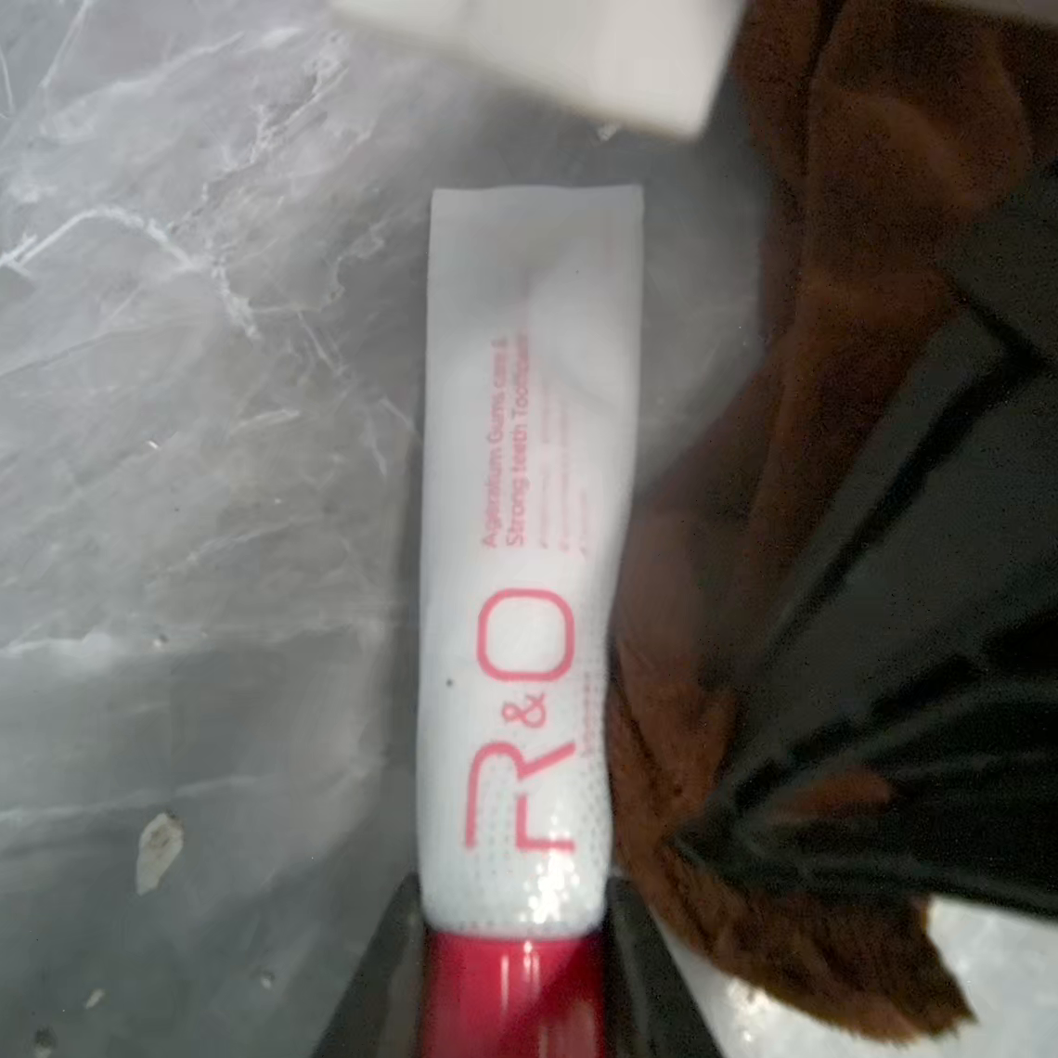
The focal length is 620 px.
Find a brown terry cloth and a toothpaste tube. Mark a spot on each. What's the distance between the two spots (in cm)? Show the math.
Brown terry cloth: pixel (906, 102), depth ≈ 12.2 cm
Toothpaste tube: pixel (485, 586), depth ≈ 10.9 cm
Offset across the image ≈ 12.0 cm
Depth offset = 12.2 − 10.9 = 1.3 cm
Total distance = √(offset across the image² + depth offset²) = √(12.0² + 1.3²) = 12.1 cm
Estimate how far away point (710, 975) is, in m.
0.109
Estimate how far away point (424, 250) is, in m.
0.147
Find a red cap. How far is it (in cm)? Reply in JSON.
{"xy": [510, 1007], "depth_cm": 8.7}
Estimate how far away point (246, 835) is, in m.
0.120
